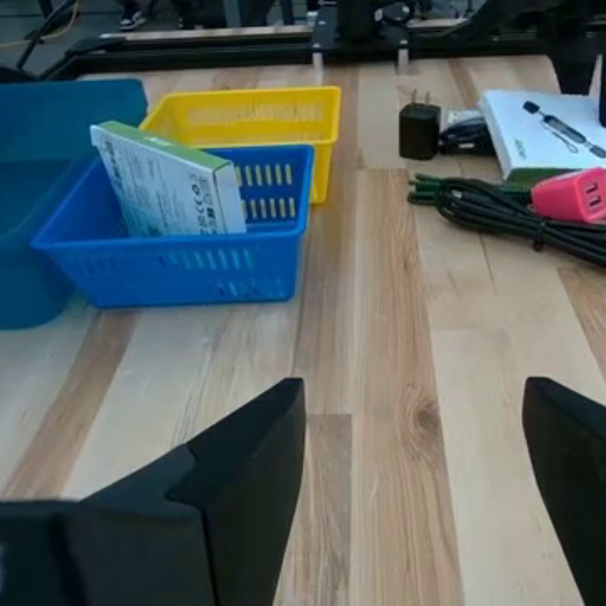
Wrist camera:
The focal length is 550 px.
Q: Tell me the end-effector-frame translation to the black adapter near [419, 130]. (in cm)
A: right by 3.0 cm, then up by 3.9 cm, then forward by 39.6 cm
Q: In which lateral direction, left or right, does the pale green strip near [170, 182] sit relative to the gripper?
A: left
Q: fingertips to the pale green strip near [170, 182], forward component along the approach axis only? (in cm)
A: 22.6 cm
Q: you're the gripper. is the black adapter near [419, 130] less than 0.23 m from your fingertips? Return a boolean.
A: false
